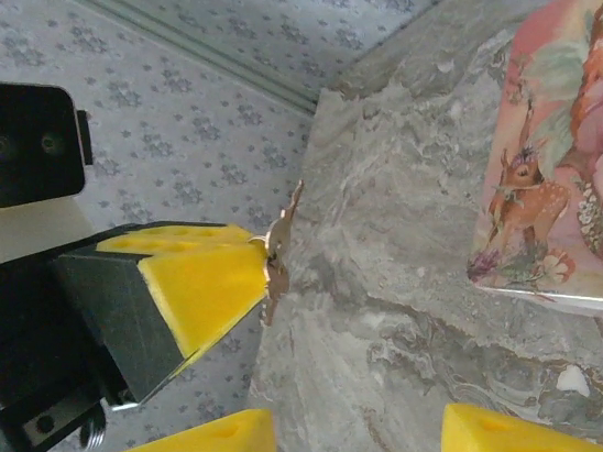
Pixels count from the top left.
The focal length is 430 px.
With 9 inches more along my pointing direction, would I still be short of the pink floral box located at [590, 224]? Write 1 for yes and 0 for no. 0
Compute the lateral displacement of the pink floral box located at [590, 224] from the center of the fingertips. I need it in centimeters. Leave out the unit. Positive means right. 11.1
